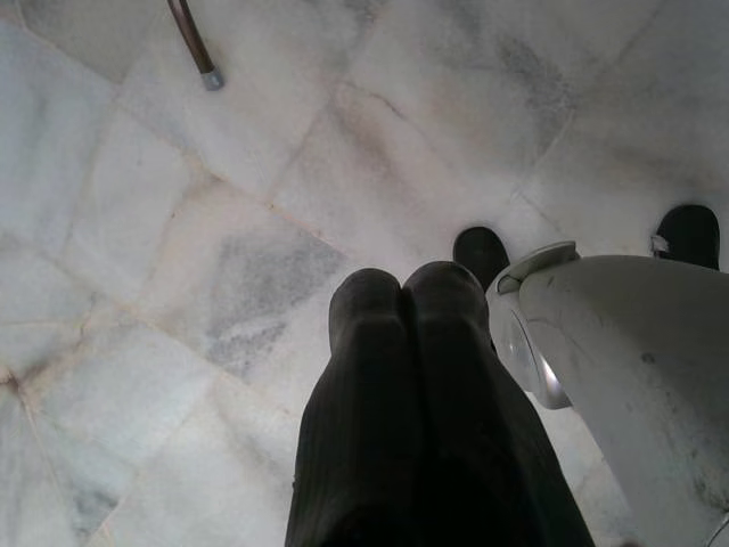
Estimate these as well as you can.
Prompt: depth from camera for point (251,246)
Round it.
Response: About 63 centimetres from the camera.

Prompt: distance from camera to point (373,92)? Round it.
Response: Around 58 centimetres.

Prompt: Determine whether point (317,161) is positioned at a distance of less than 30 centimetres from the camera. Yes or no?
Response: no

Prompt: Give me the depth of point (437,88). Round it.
Response: Depth: 57 centimetres.

Prompt: How much is the distance from point (325,185) to point (231,408)? Round it.
Response: 35 centimetres or so.

Prompt: Checking: how far is point (325,185) from my camera right now? Round it.
Response: About 60 centimetres from the camera.

